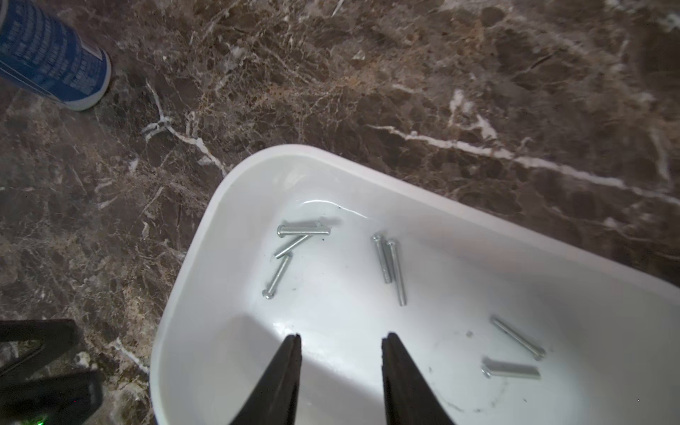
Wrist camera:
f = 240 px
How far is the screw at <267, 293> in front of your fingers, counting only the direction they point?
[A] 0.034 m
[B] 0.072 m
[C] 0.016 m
B
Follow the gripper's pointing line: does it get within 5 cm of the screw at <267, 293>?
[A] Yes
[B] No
B
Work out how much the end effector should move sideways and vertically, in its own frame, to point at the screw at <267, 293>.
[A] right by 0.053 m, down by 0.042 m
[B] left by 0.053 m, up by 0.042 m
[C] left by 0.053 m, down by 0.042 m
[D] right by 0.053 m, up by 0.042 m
C
